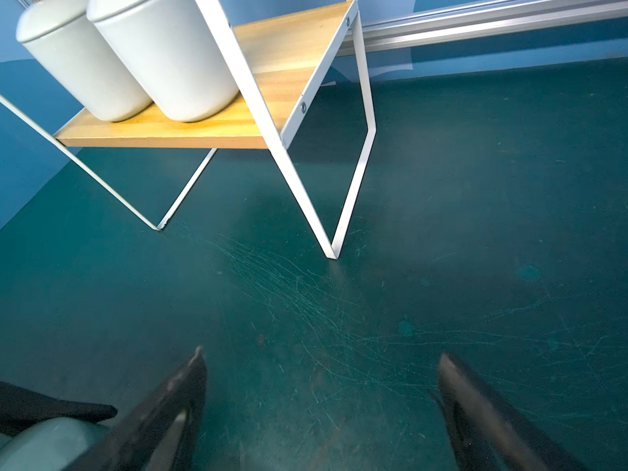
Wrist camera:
<question>Along the direction of approach, how far does the white canister at (56, 33) lie ahead of the tips? Reply in plain English.</question>
<answer>The axial distance from the jaws to the white canister at (56, 33) is 18.7 centimeters.</answer>
<question>What left-right and up-down translation of the end effector aligns it with the white canister at (56, 33), leaving depth alone? Reply in plain English.</question>
<answer>The lateral and vertical move bringing the gripper in line with the white canister at (56, 33) is 21.1 centimeters left and 12.0 centimeters up.</answer>
